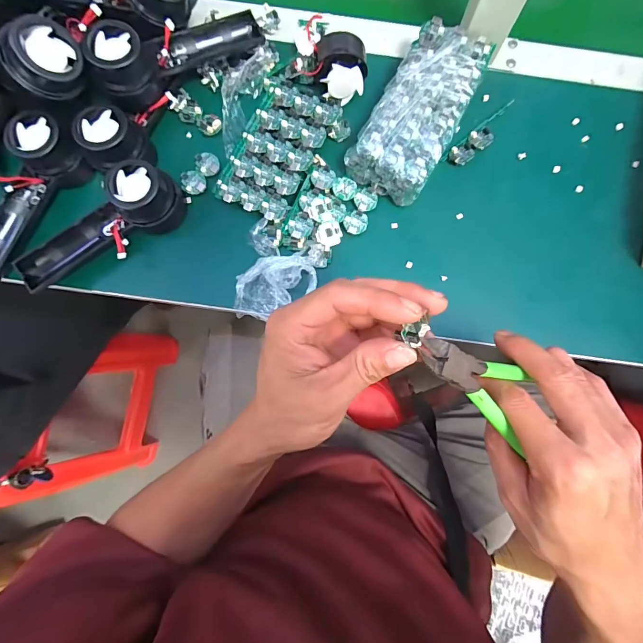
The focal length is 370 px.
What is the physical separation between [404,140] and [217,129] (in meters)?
0.193

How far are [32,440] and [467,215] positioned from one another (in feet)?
2.364

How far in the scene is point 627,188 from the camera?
0.358m

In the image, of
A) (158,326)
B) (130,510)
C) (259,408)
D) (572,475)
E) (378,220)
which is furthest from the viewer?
(158,326)

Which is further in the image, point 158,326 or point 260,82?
point 158,326

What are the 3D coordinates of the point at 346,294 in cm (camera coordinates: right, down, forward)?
(1.4, -1.5, 19.8)

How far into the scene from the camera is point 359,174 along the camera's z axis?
35.6cm

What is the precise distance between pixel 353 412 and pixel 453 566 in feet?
0.840

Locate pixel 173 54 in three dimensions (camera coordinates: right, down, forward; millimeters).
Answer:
(-144, -264, 357)

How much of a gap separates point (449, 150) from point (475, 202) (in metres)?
0.061

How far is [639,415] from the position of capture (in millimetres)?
686

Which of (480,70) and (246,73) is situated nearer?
(480,70)

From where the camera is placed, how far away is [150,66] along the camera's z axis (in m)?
0.345

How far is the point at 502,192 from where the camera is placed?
14.67 inches

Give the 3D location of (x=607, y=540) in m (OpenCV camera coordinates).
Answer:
(0.155, 0.117, 0.194)

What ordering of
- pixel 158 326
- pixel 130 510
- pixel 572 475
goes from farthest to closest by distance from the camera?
pixel 158 326 > pixel 130 510 > pixel 572 475

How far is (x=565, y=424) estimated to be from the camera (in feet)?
0.682

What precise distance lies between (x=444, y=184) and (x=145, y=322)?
942 millimetres

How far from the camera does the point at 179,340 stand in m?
1.091

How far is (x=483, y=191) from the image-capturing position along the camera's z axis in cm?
37.2

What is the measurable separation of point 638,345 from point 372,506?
1.087ft

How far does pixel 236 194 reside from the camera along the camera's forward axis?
359 millimetres

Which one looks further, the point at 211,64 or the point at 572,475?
the point at 211,64
